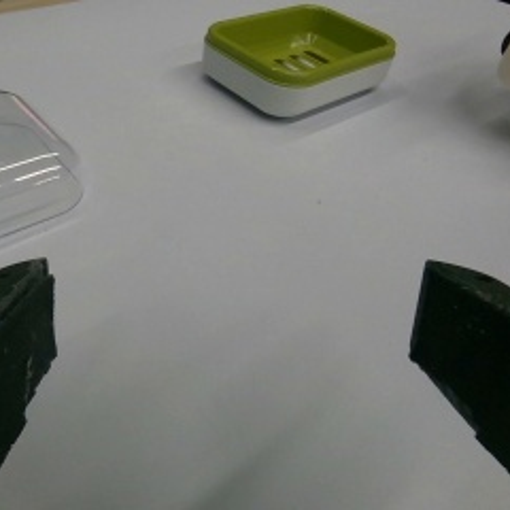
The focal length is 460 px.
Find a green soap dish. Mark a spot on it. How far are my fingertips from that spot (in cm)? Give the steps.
Where the fingertips would meet: at (232, 285), depth ≈ 11.4 cm
Green soap dish: at (294, 58), depth ≈ 37.1 cm
Ahead = object depth - fingertip depth = 37.1 - 11.4 = 25.7 cm
Right of the fingertips ≈ 7.1 cm
Down from the fingertips ≈ -16.6 cm
Straight-line distance = sqrt(ahead^2 + right^2 + down^2) = sqrt(25.7^2 + 7.1^2 + (-16.6)^2) = 31.4 cm
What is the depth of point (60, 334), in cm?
19.1
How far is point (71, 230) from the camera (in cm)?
23.1
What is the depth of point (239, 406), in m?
0.178
